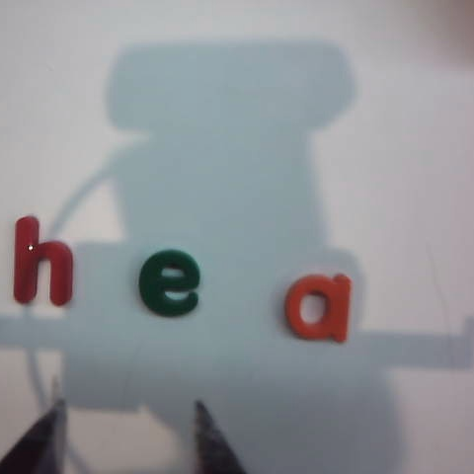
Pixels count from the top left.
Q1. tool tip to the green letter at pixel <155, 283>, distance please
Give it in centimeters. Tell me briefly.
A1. Distance is 6.7 cm.

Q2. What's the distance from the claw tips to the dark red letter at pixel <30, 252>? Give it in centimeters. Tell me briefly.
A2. My estimate: 8.6 cm.

